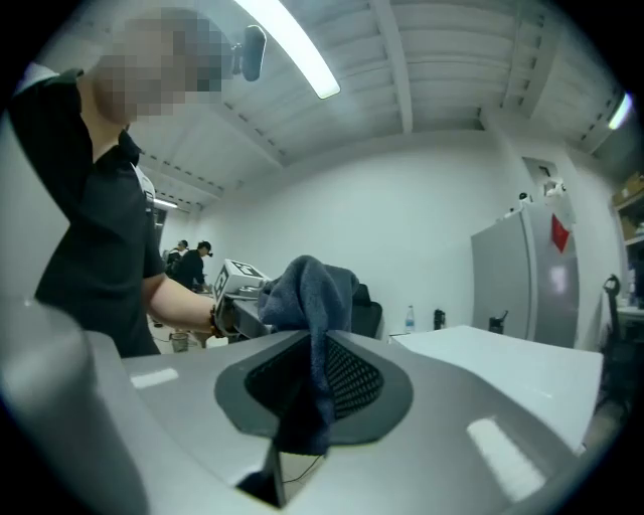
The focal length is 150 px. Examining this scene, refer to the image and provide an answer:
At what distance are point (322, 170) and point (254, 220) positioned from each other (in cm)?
121.2

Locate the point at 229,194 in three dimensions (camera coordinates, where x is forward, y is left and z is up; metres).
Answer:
(2.689, 1.835, 1.222)

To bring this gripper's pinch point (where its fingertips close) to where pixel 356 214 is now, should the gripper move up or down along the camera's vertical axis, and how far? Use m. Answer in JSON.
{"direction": "up", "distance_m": 0.438}

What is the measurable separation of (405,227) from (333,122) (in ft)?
4.67

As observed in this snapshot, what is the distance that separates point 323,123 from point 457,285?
2088 mm

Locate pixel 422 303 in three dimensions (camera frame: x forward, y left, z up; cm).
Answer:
(103.2, -79.3, -37.9)

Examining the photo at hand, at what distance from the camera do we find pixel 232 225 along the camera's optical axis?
7.904ft

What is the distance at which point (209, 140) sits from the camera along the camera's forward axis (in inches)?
60.66

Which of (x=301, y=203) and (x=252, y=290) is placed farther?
(x=301, y=203)

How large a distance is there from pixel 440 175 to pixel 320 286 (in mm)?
1633

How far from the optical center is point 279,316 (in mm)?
107

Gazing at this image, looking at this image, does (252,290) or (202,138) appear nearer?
(252,290)

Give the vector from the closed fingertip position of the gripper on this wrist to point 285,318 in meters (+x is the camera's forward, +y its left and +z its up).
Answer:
(0.000, 0.019, 0.006)

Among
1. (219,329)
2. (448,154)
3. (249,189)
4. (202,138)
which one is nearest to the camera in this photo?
(219,329)

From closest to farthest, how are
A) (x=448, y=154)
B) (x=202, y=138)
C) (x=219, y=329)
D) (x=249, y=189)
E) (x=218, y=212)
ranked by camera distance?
(x=219, y=329)
(x=448, y=154)
(x=202, y=138)
(x=249, y=189)
(x=218, y=212)

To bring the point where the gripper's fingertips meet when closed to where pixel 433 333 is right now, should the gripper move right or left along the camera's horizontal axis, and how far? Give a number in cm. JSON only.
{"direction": "right", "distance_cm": 35.7}

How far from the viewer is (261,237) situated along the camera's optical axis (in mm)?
1985

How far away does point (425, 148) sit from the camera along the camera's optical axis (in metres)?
1.16

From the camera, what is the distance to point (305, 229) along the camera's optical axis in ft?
5.43

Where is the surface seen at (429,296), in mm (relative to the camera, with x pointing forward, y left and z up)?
(1015, -843, -321)

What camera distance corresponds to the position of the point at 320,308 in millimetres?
104

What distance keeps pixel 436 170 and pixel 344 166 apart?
0.94m

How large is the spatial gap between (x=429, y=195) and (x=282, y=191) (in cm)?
172.1

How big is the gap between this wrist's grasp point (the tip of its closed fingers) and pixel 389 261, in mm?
1245

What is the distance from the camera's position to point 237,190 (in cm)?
254.8

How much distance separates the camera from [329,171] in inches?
64.41

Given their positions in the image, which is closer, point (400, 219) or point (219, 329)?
point (219, 329)
